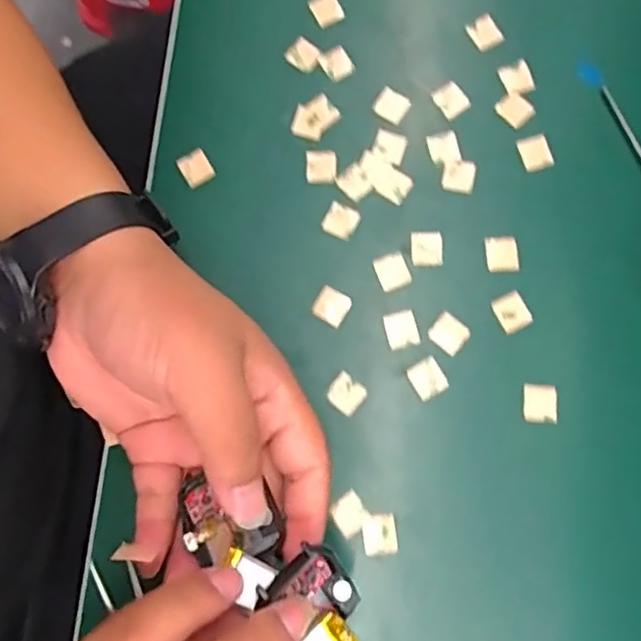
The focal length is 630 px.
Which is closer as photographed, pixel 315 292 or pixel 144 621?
pixel 144 621

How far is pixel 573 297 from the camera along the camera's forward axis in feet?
1.048

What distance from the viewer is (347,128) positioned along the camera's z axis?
34.2 cm

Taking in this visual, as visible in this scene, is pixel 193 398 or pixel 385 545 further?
pixel 385 545

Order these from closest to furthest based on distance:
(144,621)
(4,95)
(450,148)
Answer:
(144,621) → (4,95) → (450,148)

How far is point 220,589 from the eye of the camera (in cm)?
22.7

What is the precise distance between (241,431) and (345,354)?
0.100 meters

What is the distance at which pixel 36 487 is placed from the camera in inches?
13.76

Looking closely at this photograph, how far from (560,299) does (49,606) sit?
363 mm

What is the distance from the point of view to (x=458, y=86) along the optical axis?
1.128 ft

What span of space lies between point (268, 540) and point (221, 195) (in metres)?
0.180

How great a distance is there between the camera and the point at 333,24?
1.173 feet

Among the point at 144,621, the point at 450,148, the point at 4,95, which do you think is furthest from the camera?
the point at 450,148

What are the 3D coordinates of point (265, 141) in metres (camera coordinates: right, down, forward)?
(-0.030, -0.097, 0.346)

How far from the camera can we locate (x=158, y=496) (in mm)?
271

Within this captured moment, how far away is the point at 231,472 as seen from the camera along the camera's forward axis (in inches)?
9.01

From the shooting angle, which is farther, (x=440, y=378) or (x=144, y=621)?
(x=440, y=378)

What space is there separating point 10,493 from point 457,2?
360 millimetres

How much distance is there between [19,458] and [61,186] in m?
0.142

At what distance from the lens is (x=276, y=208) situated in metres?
0.337

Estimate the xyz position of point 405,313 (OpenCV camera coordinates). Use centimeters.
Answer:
(4.3, -0.3, 31.9)

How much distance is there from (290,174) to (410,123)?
71mm

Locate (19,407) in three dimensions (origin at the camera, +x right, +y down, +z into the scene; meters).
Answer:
(-0.152, 0.044, 0.320)
